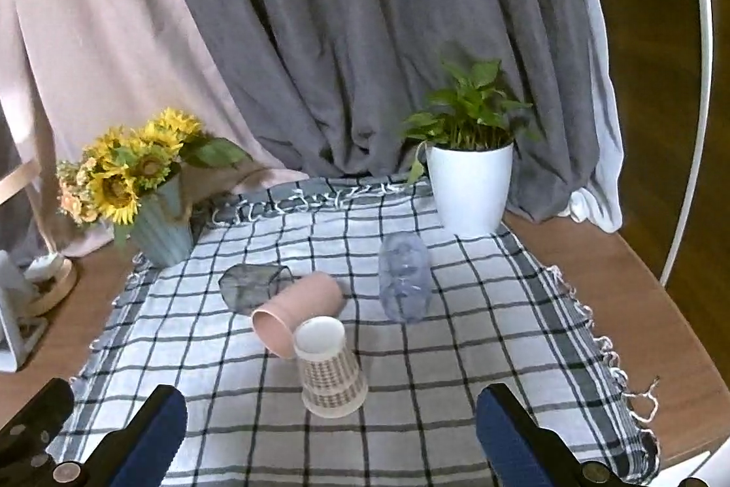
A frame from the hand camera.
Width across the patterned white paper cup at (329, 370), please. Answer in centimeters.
Around 5.8 cm.
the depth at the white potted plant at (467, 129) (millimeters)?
Around 545 mm.
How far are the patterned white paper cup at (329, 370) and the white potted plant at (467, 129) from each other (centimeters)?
Around 40.8 cm.
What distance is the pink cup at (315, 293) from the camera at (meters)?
Around 0.502 m.
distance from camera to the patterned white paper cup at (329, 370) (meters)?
Around 0.379 m.
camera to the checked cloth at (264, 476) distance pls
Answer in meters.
Around 0.368 m.
